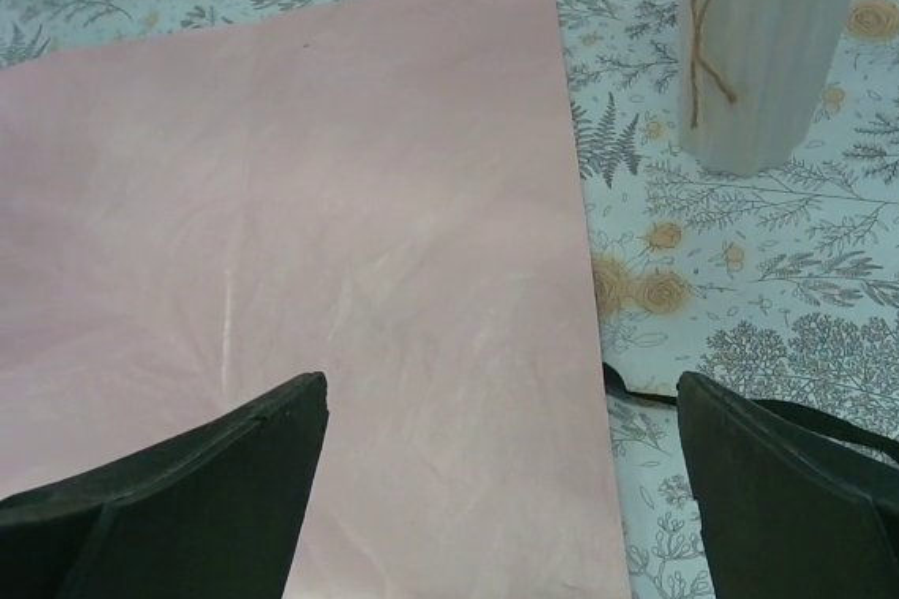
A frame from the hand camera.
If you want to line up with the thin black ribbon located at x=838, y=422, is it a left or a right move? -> Right.
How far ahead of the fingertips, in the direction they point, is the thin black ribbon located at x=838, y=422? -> 3.5 inches.
